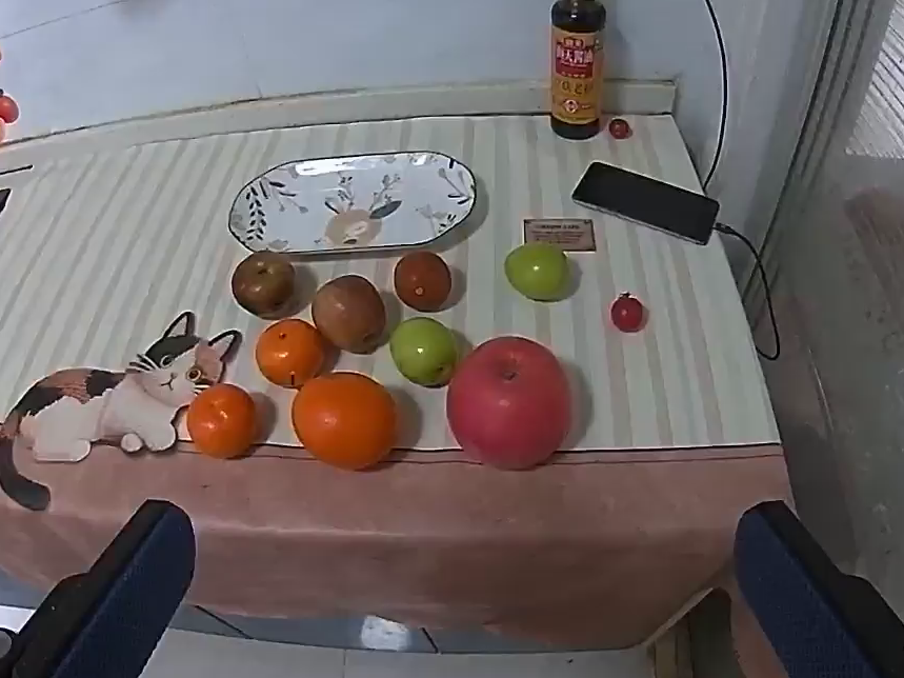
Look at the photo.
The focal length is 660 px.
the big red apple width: 94 mm
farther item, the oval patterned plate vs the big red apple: The oval patterned plate
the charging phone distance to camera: 702 mm
